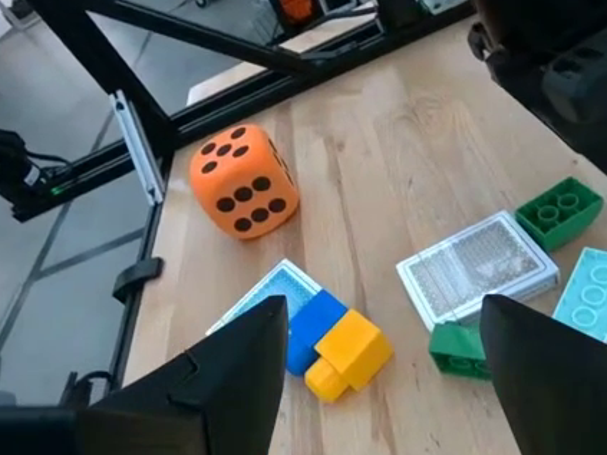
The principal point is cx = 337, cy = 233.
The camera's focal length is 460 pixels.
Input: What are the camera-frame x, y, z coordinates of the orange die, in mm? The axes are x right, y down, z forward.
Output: (-86, -42, 415)
